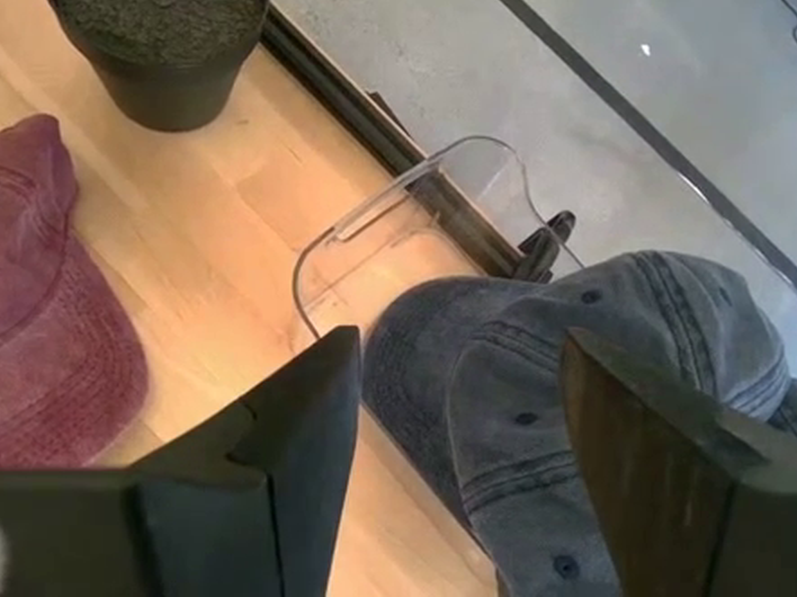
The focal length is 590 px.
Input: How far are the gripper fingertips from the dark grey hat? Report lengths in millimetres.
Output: 173
